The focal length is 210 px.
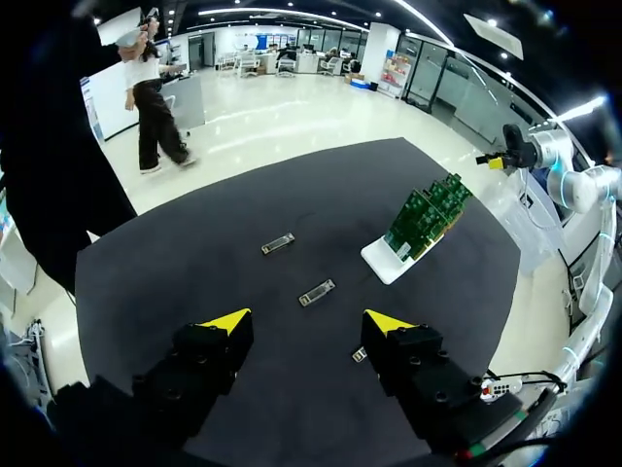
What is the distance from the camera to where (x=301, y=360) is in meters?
0.240

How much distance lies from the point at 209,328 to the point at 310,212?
339mm

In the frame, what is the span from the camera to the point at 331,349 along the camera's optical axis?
0.254 m

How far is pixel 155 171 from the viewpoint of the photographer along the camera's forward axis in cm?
158.6

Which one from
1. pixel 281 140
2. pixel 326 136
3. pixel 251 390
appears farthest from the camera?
pixel 326 136

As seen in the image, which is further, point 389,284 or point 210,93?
point 210,93

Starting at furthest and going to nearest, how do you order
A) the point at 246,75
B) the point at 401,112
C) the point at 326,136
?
the point at 246,75 → the point at 401,112 → the point at 326,136

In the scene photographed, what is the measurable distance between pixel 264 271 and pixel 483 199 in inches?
121.13

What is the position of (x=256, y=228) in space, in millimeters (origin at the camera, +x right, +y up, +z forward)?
(-103, 16, 360)

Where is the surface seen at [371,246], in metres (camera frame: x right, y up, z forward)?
(0.108, -0.018, 0.366)

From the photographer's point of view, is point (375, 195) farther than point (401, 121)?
No

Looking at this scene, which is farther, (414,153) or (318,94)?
(318,94)

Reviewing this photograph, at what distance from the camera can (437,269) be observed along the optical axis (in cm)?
36.4

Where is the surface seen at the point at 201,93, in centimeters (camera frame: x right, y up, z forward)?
(-147.3, 188.8, 191.2)

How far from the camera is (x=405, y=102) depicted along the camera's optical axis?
4602 mm

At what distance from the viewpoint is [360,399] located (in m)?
0.210

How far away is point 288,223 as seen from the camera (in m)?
0.377

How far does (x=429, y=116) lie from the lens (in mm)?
4246

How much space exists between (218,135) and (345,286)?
251.9 centimetres

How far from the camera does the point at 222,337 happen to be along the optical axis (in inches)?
2.80

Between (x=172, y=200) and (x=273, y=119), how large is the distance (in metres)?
2.682

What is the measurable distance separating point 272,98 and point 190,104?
5.665 ft

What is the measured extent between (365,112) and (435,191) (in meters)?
3.777
